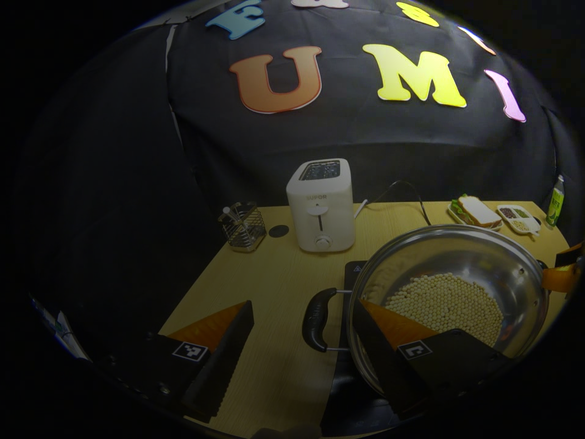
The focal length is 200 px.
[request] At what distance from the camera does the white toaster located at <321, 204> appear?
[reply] approx. 31.6 cm
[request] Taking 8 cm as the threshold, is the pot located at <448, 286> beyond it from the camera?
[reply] yep
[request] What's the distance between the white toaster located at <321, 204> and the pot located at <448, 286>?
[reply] approx. 24.2 cm
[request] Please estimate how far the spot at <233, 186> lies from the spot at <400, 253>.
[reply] approx. 59.1 cm
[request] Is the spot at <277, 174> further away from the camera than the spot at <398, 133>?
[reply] yep
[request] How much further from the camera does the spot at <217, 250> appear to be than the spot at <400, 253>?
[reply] approx. 54.2 cm
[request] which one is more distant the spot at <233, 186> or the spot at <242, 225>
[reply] the spot at <233, 186>
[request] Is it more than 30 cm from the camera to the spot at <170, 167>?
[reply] yep
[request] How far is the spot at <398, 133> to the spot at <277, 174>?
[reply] approx. 40.7 cm
